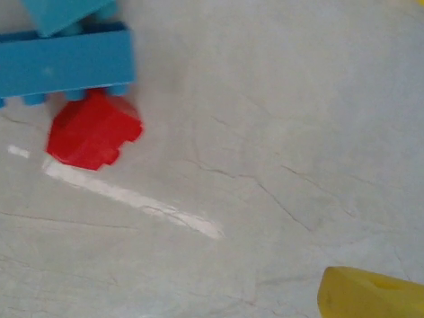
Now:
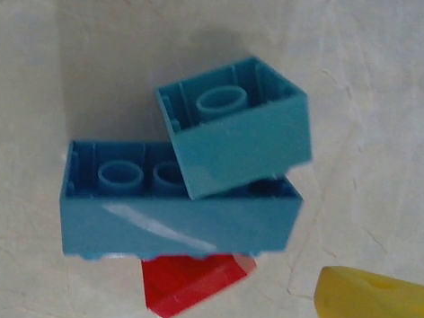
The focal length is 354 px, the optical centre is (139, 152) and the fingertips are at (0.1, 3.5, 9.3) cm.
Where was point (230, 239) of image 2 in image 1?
[89, 73]
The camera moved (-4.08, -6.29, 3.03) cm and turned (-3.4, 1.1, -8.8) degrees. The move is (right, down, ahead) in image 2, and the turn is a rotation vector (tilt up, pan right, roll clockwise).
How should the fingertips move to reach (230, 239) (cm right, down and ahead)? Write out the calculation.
Same point in image 1: (89, 73)
Lens distortion: small
Corrected for the turn = (89, 73) rotated by (3.4, -1.1, 8.8) degrees = (96, 43)
Parallax in y = 43 − 239 = -196 px
Pixels from centre = 43 − 152 = -109 px
Depth = (focal length × move down − pixels from centre × move ahead) / parallax = (354 × (-6.29) − (-109) × 3.03) / (-196) = (-2226.66 − (-330.27)) / (-196) = -1896.39 / (-196) = 9.7 cm
Right of the camera = (x − centre x) × depth / focal length = (230 − 139) × 9.7 / 354 = 2.5 cm
Down from the camera = (y − centre y) × depth / focal length = (239 − 152) × 9.7 / 354 = 2.4 cm
From the fingertips = (right, down, depth) − fingertips = (2.5, 2.4, 9.7) − (0.1, 3.5, 9.3) = (2.4, -1.1, 0.4) cm
Would closing now pinch that exact spot? maybe
